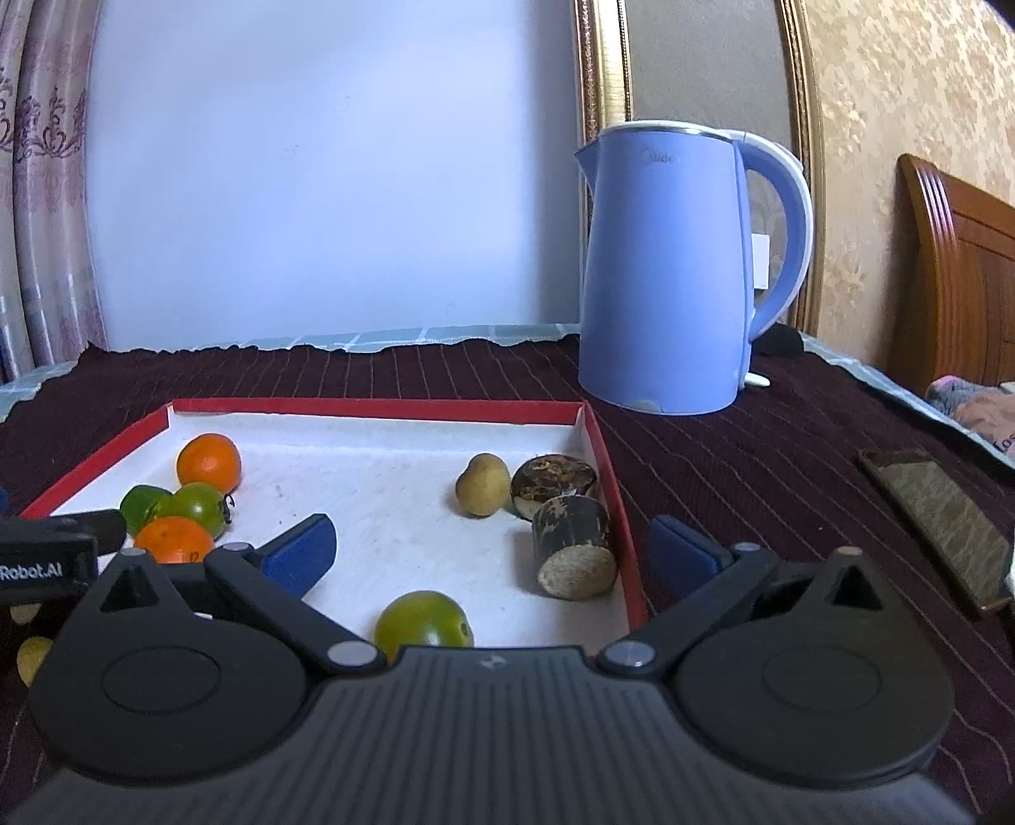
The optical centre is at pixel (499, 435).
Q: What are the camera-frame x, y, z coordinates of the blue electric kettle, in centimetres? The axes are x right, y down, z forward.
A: (14.0, -6.2, 34.4)
